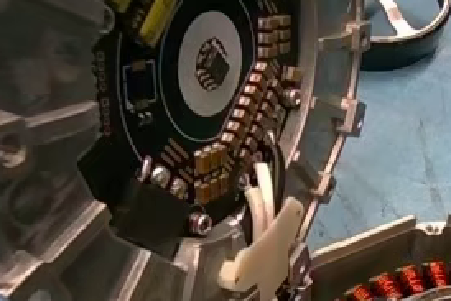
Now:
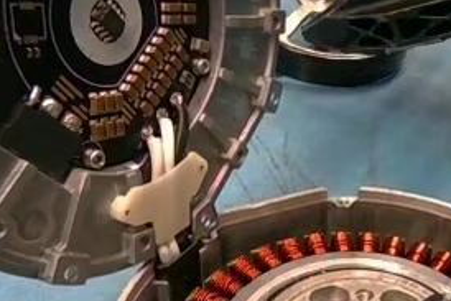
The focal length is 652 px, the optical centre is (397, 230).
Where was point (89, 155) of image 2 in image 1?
[196, 221]
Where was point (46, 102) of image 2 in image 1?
[156, 172]
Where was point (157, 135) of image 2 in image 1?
[254, 184]
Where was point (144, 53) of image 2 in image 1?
[243, 94]
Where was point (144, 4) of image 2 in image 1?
[243, 38]
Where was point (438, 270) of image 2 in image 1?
out of view
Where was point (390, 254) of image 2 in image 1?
out of view
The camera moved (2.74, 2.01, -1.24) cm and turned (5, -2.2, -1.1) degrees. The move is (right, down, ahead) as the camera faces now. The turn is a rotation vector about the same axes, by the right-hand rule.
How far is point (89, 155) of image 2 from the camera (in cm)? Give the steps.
In image 1: (196, 221)
Lens distortion: small
Corrected for the turn = (196, 221) rotated by (-5, 2.2, 1.1) degrees = (222, 274)
Parallax in x = 222 - 89 = 133 px
Pixels from centre = 222 - 397 = -175 px
Depth = (focal length * move right - pixels from centre * move ahead) / parallax = (652 * 2.74 - (-175) * (-1.24)) / 133 = (1786.48 - 217) / 133 = 1569.48 / 133 = 11.8 cm
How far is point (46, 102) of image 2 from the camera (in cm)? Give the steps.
In image 1: (156, 172)
Lens distortion: too large to triangulate
Estimated depth ≈ 10.6 cm
